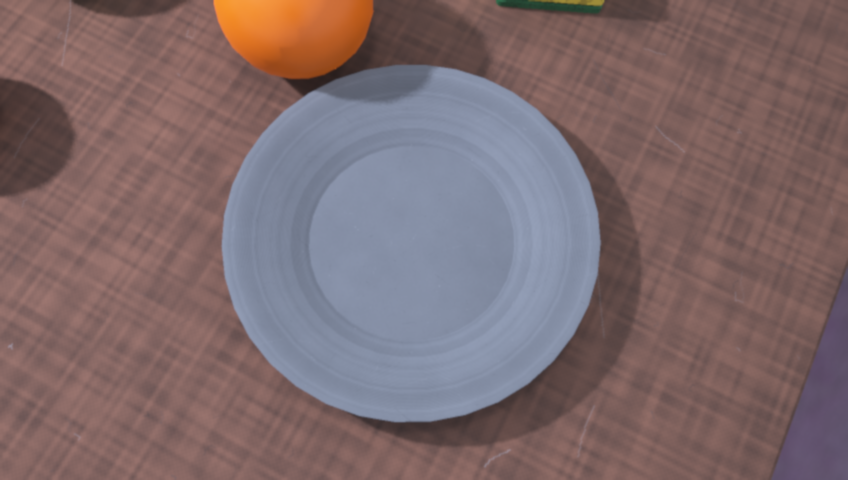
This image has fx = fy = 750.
1. What's the distance from my viewpoint to the plate at (411, 243) (cm)?
Approximately 35.7 centimeters.
2. What's the distance from my viewpoint to the surface at (153, 387) (cm)?
Approximately 33.8 centimeters.
3. What's the distance from my viewpoint to the surface at (707, 283) (cm)?
Approximately 35.5 centimeters.
